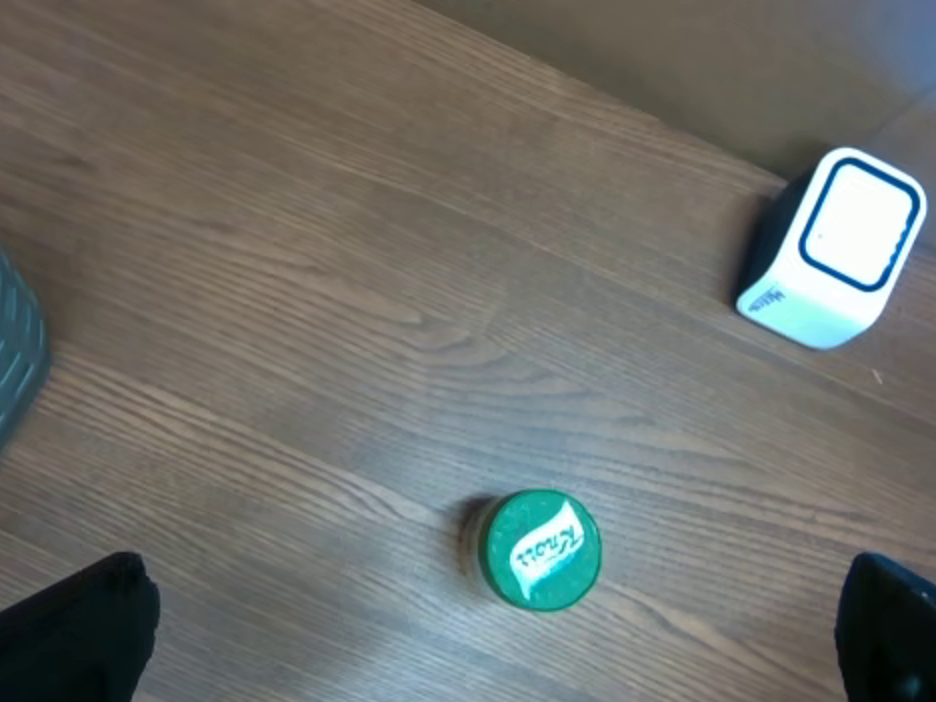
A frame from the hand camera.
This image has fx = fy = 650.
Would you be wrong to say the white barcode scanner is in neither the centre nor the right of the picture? yes
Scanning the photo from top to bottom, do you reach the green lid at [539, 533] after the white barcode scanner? yes
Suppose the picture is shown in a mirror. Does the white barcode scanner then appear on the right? no
